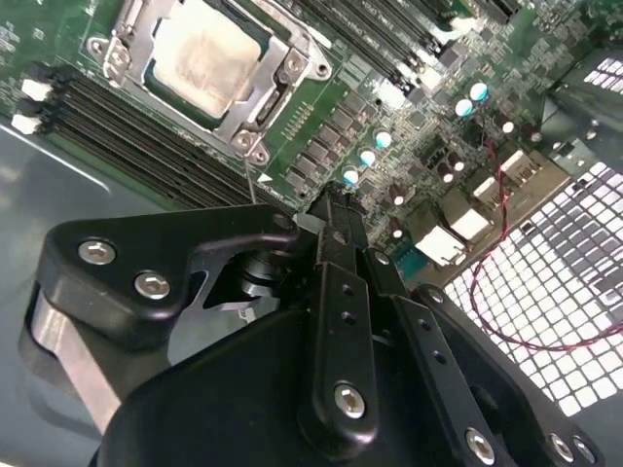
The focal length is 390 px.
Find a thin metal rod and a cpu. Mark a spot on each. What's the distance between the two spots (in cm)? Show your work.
Thin metal rod: pixel (250, 183), depth ≈ 21.8 cm
Cpu: pixel (204, 53), depth ≈ 17.7 cm
Difference across the image ≈ 5.7 cm
Depth difference = 21.8 − 17.7 = 4.1 cm
Distance = √(difference across the image² + depth difference²) = √(5.7² + 4.1²) = 7.0 cm
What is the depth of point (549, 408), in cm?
8.6
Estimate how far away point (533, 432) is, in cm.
7.9
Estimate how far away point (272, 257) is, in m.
0.11
